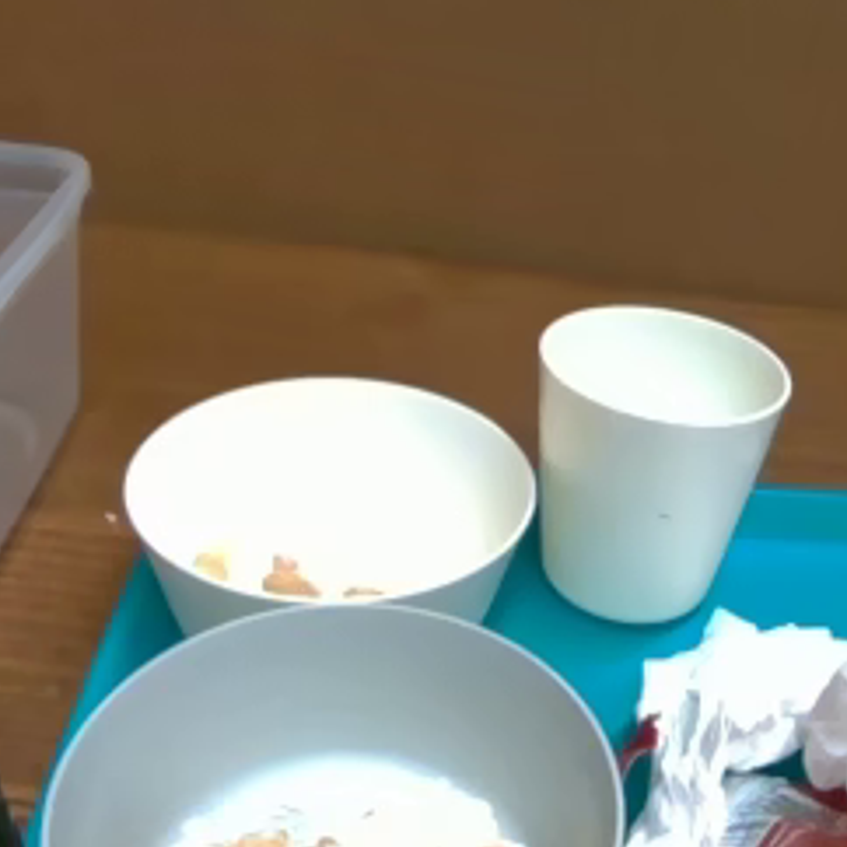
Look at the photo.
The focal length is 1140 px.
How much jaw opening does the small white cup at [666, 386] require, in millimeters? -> 66 millimeters
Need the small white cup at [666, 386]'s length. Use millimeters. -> 102 millimeters
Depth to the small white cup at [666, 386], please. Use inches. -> 15.0 inches
